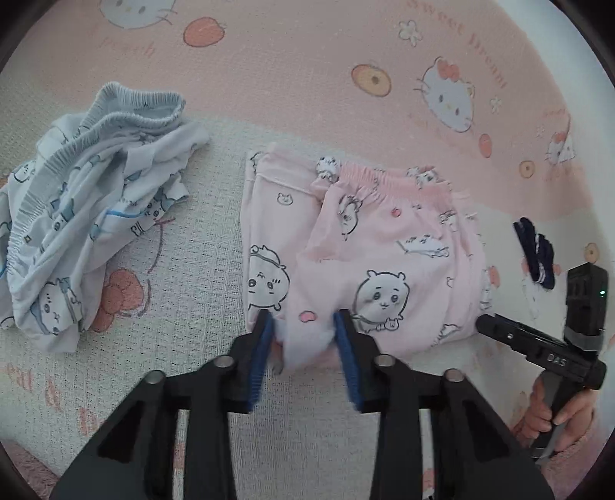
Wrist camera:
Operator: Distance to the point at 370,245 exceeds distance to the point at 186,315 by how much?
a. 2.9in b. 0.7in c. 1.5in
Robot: c.
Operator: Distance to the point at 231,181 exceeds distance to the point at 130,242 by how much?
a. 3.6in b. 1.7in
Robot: b.
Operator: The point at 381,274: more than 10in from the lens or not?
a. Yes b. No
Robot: b.
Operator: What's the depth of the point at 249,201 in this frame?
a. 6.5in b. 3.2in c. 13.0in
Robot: a.
